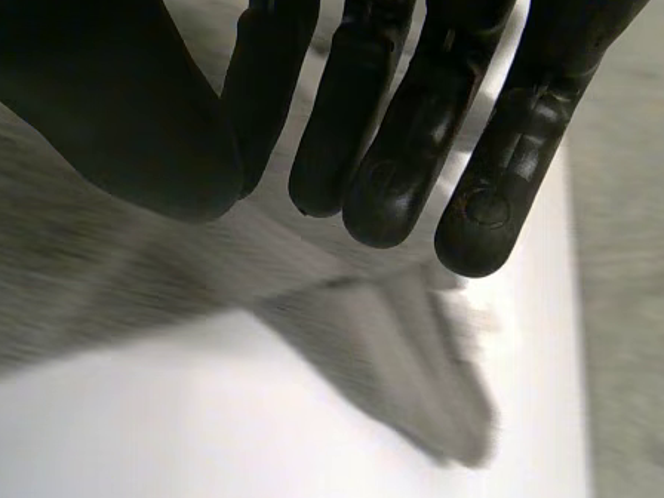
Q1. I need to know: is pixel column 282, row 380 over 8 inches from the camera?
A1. Yes.

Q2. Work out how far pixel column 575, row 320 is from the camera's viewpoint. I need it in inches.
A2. 25.7

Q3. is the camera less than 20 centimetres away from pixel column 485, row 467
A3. No.

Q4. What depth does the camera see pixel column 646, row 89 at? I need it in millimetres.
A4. 693

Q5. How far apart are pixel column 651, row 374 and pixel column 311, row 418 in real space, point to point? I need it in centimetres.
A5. 48.3

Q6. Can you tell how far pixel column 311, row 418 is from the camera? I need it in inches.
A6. 10.4

